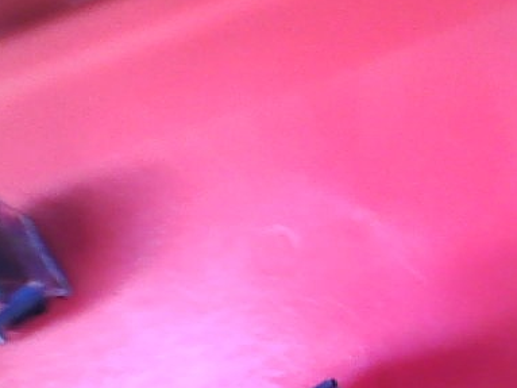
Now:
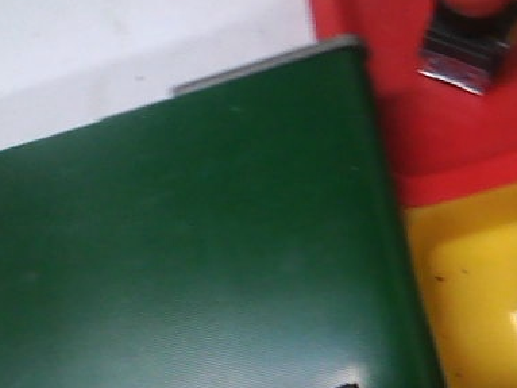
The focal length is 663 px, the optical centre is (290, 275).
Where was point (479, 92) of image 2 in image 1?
out of view
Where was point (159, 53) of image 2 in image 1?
out of view
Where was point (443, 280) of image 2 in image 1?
out of view
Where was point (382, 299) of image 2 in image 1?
out of view
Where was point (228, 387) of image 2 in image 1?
out of view
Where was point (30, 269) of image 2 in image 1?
out of view
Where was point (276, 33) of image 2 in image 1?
out of view
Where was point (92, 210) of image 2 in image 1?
out of view
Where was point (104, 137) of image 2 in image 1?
out of view
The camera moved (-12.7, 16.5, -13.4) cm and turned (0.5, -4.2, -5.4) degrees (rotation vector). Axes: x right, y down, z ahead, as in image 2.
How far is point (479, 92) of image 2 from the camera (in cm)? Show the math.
In image 1: out of view, so can't triangulate
Estimated depth ≈ 31.6 cm
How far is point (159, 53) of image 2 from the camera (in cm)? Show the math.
In image 1: out of view, so can't triangulate
Estimated depth ≈ 35.6 cm
